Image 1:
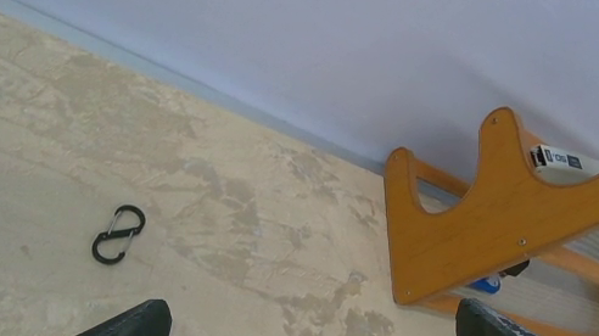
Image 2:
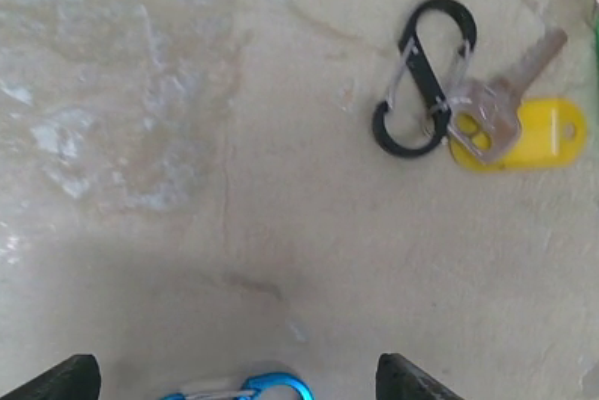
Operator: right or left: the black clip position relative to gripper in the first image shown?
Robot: left
